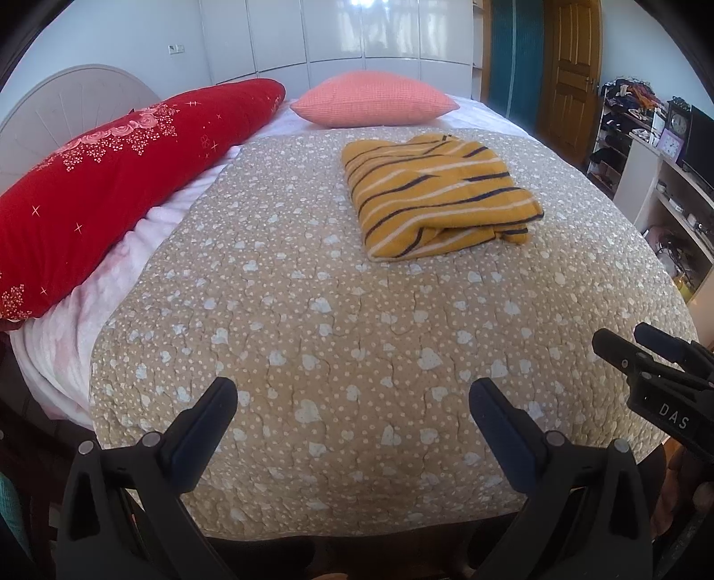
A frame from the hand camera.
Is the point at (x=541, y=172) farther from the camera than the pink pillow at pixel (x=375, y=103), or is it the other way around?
the pink pillow at pixel (x=375, y=103)
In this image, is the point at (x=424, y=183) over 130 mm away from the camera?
yes
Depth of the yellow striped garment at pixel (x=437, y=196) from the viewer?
approx. 271 mm
